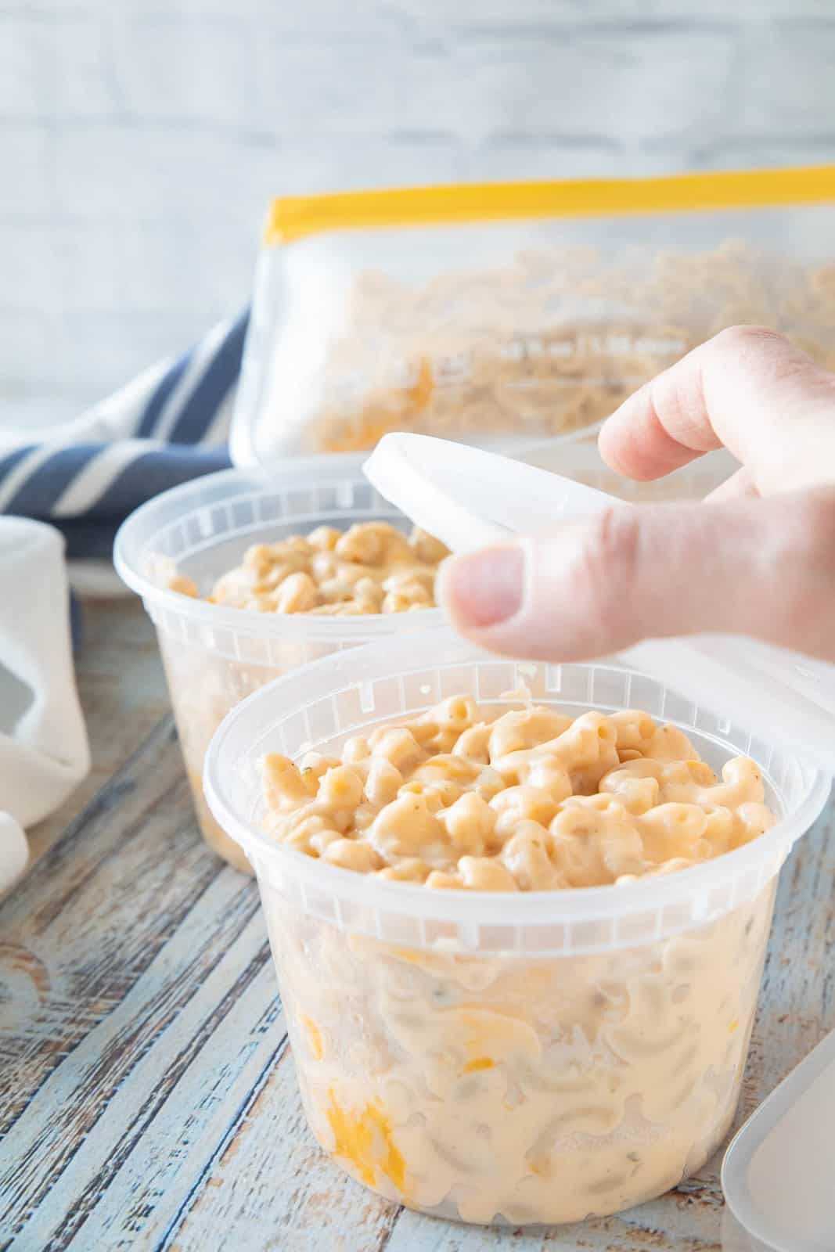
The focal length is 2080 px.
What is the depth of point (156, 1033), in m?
0.43
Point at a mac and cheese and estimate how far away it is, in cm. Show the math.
Location: (513, 1019)
Edges: (494, 719), (540, 1222)
Apparent span = √((540 − 494)² + (1222 − 719)²) = 505 px
Real span ≈ 9.0 cm
Distance = focal length × real span / apparent span = 2080 × 9.0 / 505 = 37.1 cm
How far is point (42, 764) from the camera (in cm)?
49.4
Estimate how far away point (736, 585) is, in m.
0.32
